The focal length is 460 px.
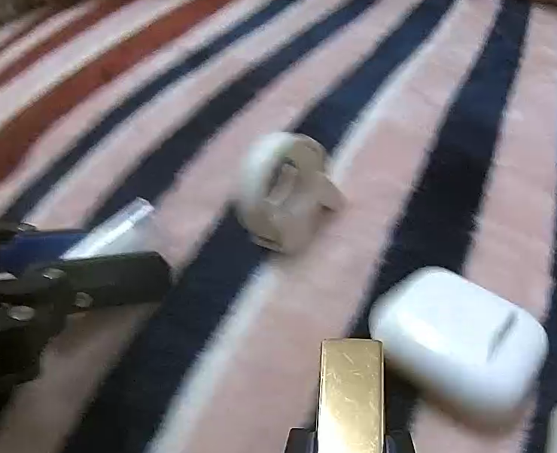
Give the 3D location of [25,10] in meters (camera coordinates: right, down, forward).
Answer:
(-0.422, -0.378, 0.629)

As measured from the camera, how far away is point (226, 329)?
0.525ft

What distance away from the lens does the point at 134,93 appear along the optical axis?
0.311 meters

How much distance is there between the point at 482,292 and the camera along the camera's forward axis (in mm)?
139

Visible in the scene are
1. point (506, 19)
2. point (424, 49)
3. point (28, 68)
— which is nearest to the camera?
point (424, 49)

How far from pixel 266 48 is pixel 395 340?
268 mm

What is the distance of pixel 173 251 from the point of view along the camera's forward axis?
0.191 meters

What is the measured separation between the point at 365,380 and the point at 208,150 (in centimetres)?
16.0

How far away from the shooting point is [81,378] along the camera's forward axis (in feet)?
0.505

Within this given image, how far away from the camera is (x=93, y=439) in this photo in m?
0.136

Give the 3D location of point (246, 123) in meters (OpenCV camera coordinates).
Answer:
(-0.018, -0.057, 0.253)

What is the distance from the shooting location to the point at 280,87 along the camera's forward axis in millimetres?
281

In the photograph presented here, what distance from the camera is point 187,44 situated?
0.365m

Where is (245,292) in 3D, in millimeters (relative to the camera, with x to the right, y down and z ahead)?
(-12, 24, 170)

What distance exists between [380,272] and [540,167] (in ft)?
0.357

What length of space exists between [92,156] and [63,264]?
0.440 ft

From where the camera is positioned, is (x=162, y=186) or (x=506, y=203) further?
(x=162, y=186)

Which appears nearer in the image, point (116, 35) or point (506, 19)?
point (506, 19)

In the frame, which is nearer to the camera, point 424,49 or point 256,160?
point 256,160

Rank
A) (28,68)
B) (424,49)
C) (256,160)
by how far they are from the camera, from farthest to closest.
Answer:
(28,68)
(424,49)
(256,160)

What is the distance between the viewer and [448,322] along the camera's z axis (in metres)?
0.130

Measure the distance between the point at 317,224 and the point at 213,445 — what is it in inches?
3.80

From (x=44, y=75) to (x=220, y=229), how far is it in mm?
311
